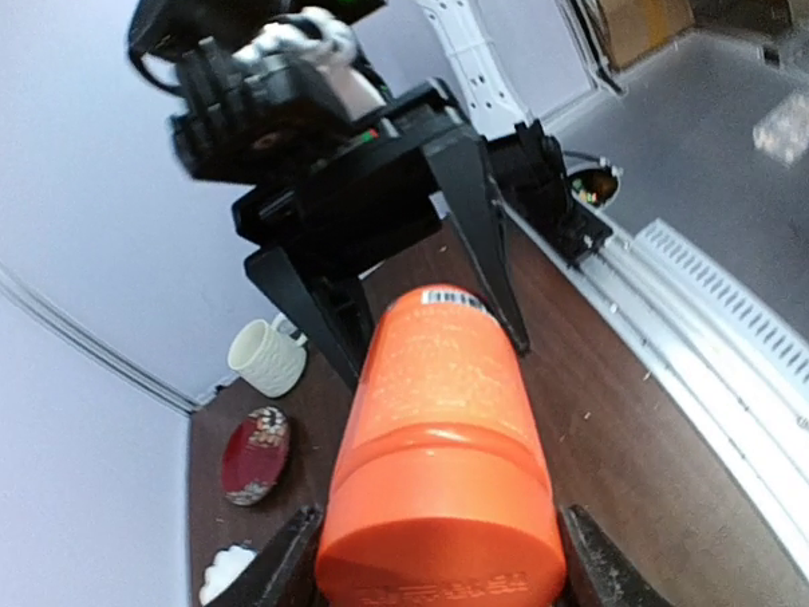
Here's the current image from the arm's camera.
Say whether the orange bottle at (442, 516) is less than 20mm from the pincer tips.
No.
